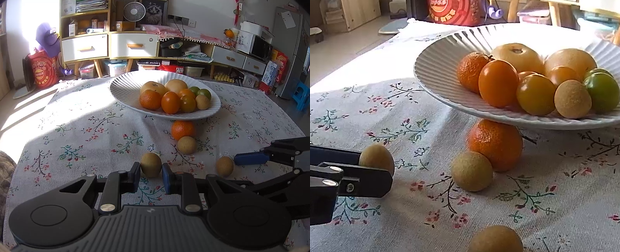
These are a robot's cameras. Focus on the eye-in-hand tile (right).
Please determine how far apart the spot at 486,1 and the spot at 465,110 are. Report lengths in meters. Roughly is fine.
1.24 m.
What is the depth separation between the spot at 465,110 and the spot at 421,45, the farther of the two? Report lengths in meters. Roughly is fine.
0.21 m.
Looking at this photo, what's the depth of the spot at 486,1? Report lengths in meters. Roughly is fine.
1.30 m.
Please report the distance between the lens and the spot at 511,116. Report lengths in meters. Roughly is fine.
0.20 m.
